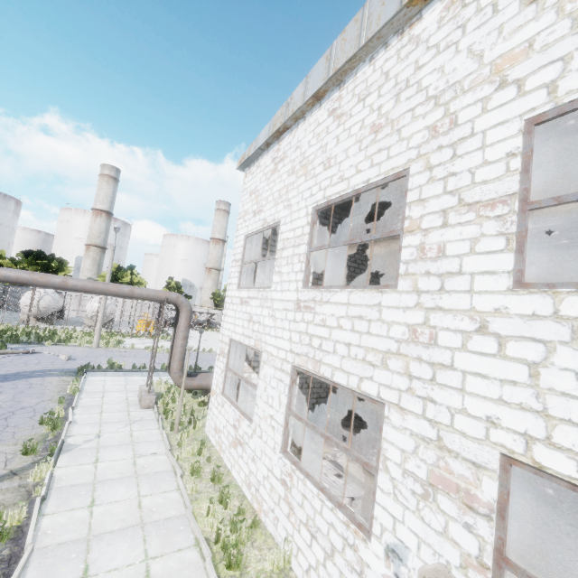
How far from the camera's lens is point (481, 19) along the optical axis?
14.0 feet

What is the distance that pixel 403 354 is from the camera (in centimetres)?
451

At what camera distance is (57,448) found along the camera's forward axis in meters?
8.75

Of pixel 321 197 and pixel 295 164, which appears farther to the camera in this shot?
pixel 295 164

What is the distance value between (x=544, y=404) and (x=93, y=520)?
874cm

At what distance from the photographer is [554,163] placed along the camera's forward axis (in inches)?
388

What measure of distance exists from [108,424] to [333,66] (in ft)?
45.5

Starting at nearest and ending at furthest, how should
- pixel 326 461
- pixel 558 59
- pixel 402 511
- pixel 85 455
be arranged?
pixel 558 59
pixel 402 511
pixel 326 461
pixel 85 455

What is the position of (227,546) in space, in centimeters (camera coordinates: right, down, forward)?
(-122, 507, 568)

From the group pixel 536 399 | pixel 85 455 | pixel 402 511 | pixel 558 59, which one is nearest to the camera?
pixel 536 399

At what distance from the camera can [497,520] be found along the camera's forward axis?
322cm

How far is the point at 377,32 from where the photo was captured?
5.88m

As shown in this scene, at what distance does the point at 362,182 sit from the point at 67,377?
726 inches

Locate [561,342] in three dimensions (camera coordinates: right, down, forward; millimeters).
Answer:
(2799, 552, 2971)

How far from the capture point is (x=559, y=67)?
3.36 m

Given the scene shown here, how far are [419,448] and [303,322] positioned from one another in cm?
353

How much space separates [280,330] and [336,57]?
22.7 feet

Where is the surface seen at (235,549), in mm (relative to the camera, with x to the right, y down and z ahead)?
(-1148, 5568, 6176)

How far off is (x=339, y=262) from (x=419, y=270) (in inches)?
410

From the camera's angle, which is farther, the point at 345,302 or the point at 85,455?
the point at 85,455

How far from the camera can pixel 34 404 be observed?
12.0m

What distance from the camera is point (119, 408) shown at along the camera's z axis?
12633 mm

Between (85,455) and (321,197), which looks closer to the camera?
(321,197)
